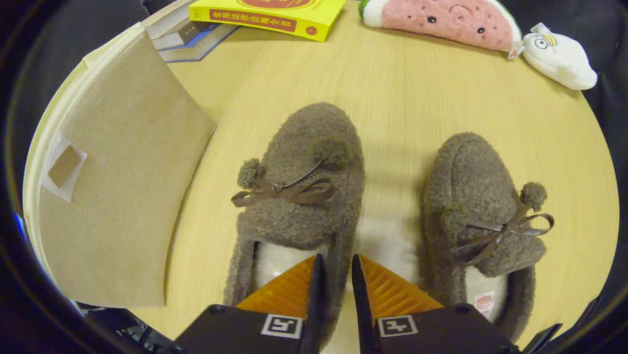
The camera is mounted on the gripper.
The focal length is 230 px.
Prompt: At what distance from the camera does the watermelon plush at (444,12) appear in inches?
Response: 8.4 in

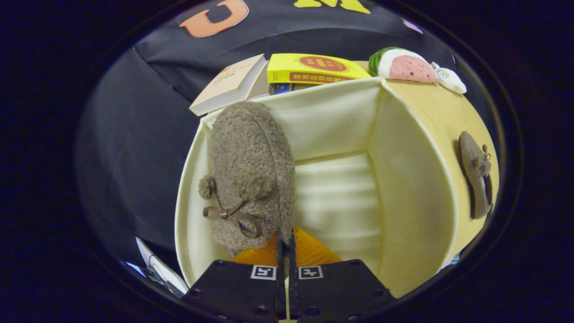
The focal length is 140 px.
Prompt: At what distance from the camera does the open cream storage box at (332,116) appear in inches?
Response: 5.2 in

